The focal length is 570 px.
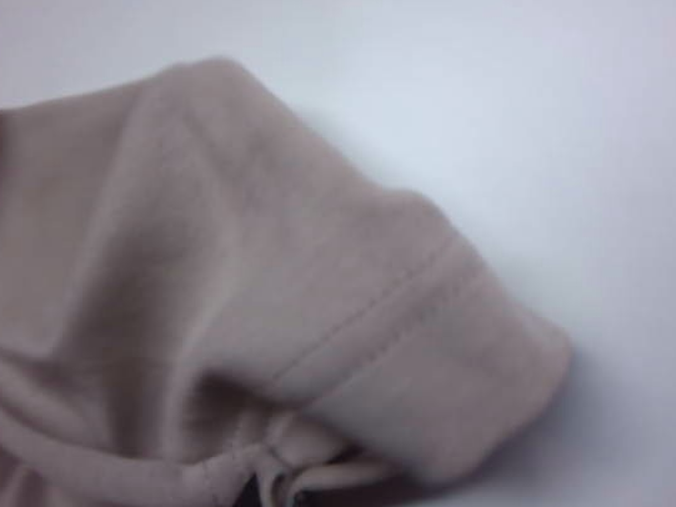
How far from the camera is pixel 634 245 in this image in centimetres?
11.0

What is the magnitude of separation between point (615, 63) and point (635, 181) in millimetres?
24

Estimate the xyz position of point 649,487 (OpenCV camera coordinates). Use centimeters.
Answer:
(5.7, 4.3, 10.5)

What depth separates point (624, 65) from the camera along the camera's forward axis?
4.42 inches

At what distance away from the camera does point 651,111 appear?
110 mm

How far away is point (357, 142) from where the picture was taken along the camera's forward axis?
13.6 centimetres

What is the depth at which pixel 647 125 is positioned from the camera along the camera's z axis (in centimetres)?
11.0

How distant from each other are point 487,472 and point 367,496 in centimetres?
2.7

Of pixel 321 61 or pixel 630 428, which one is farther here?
pixel 321 61

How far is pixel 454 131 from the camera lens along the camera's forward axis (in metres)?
0.126

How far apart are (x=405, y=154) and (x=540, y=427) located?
6.5 centimetres

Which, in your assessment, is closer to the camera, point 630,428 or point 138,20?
point 630,428

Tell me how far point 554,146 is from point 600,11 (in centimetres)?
2.8

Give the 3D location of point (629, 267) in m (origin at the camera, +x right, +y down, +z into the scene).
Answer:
(0.055, 0.003, 0.110)

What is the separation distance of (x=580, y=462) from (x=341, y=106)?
0.305 ft

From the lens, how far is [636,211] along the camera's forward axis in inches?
4.32

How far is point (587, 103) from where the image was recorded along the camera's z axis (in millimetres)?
115

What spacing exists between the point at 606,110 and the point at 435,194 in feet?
0.122

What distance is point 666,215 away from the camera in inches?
4.24

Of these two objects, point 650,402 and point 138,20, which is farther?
point 138,20

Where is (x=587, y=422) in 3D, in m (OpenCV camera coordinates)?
(0.048, 0.033, 0.111)
